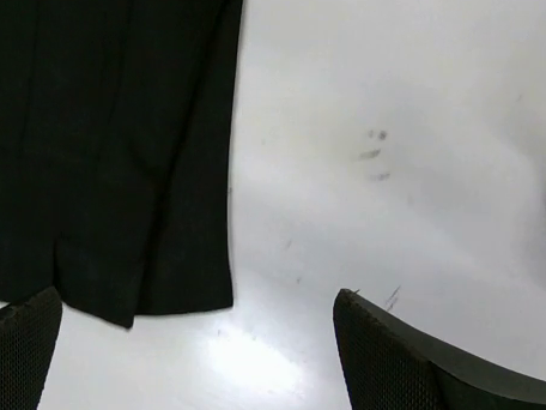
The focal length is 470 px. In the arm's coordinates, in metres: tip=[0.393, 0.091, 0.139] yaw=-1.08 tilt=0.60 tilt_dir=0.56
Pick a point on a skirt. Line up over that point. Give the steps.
Skirt: at (36, 133)
Spot straight below the gripper: (215, 213)
Error right in the image ≈ -0.095 m
Error up in the image ≈ 0.045 m
Image right, in the arm's axes = (cos(yaw), sin(yaw)) = (cos(-1.08), sin(-1.08)) = (0.471, -0.882)
Image up, in the arm's axes = (-sin(yaw), cos(yaw)) = (0.882, 0.471)
Move = error right · image right + error up · image up = -0.095 · (0.471, -0.882) + 0.045 · (0.882, 0.471) = (-0.005, 0.105) m
New position = tip + move = (0.393, 0.091) + (-0.005, 0.105) = (0.388, 0.196) m
Length of the move = √((-0.005)² + 0.105²) = 0.105 m
Lined up before the move (within 0.02 m)? 0.105 ≥ 0.02, so no
